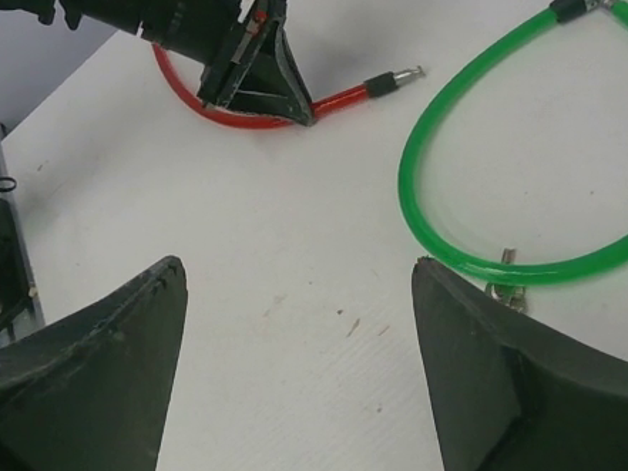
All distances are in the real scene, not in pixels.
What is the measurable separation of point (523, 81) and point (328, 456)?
0.293 meters

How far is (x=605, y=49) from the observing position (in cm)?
38.3

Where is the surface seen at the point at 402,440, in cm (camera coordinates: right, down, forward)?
(5.1, 11.9, 33.0)

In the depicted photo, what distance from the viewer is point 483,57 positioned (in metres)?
0.418

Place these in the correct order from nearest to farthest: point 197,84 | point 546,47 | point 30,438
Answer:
point 30,438
point 546,47
point 197,84

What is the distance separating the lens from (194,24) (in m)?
0.384

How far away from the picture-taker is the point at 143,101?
64.3 cm

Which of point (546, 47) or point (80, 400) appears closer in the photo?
point (80, 400)

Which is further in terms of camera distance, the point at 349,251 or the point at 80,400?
the point at 349,251

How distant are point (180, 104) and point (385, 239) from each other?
0.320 m

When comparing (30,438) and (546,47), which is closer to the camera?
(30,438)

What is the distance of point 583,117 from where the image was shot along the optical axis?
36.7 cm

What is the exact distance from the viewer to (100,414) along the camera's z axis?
0.088 m

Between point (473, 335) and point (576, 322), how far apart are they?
24.8 centimetres

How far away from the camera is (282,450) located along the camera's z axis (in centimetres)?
36.2

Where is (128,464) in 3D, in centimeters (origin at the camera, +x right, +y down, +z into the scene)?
(-3.4, 4.2, 10.4)

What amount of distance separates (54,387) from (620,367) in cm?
7.7

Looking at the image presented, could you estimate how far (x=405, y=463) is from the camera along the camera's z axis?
0.323 meters

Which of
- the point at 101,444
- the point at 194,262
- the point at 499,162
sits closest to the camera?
the point at 101,444

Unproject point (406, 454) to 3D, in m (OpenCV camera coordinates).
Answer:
(0.053, 0.125, 0.325)

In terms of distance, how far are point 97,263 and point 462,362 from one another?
0.497m

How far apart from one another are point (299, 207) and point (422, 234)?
4.73 inches

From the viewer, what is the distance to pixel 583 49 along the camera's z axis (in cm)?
39.1
